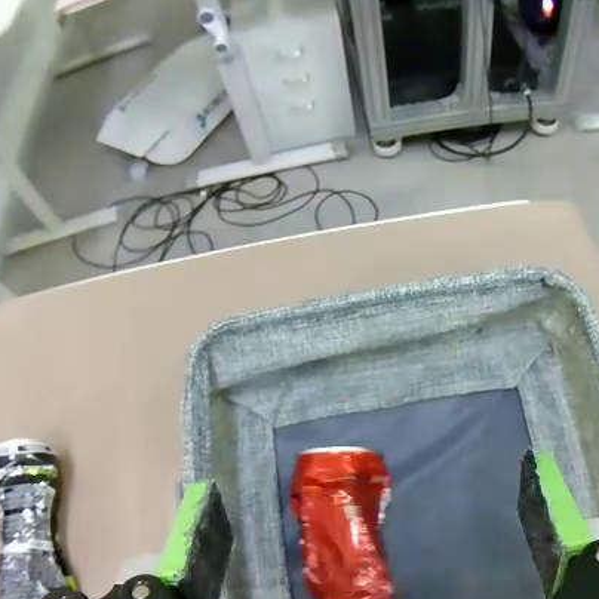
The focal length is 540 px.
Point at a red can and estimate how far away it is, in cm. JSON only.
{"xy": [343, 556], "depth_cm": 26.0}
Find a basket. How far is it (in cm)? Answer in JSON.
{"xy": [380, 310], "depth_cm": 29.4}
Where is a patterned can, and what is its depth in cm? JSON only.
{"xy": [25, 530], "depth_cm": 29.3}
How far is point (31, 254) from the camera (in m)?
1.546
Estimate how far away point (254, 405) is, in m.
0.334
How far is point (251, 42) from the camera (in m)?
1.182
